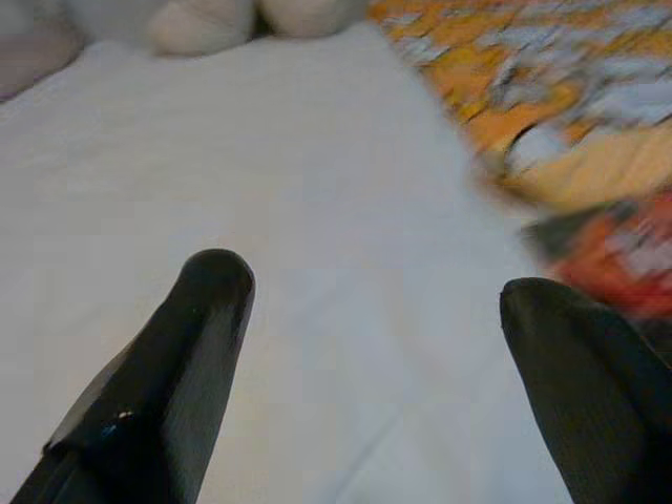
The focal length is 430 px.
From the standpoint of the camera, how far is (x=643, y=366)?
0.06m

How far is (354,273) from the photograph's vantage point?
0.33m

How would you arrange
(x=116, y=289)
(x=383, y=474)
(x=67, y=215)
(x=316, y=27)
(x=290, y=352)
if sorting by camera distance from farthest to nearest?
(x=316, y=27)
(x=67, y=215)
(x=116, y=289)
(x=290, y=352)
(x=383, y=474)

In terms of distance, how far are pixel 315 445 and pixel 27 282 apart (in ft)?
0.97

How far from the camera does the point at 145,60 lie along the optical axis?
883mm

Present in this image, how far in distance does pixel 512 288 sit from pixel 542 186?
0.31 metres

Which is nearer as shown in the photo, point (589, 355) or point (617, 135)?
point (589, 355)

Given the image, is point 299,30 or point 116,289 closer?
point 116,289

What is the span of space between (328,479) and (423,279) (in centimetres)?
15.1

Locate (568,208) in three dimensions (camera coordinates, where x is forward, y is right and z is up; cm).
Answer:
(34.7, 18.6, 3.6)

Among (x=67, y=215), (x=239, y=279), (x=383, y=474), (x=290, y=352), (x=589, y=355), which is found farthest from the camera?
(x=67, y=215)

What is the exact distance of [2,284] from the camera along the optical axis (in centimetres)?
36.4

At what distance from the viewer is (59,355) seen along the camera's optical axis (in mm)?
296

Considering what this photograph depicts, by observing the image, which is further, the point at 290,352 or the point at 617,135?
the point at 617,135

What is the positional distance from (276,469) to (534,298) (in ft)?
0.60

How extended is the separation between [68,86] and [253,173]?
1.984ft

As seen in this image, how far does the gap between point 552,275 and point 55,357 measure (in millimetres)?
350

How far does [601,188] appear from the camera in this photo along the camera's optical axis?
342mm

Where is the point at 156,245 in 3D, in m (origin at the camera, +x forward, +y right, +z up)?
(0.385, -0.166, 0.007)

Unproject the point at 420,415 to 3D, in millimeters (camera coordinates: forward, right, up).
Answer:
(236, 44, -90)

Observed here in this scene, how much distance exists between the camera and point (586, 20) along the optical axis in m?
0.71

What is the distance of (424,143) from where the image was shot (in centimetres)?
47.2

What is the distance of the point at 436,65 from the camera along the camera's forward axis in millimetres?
644
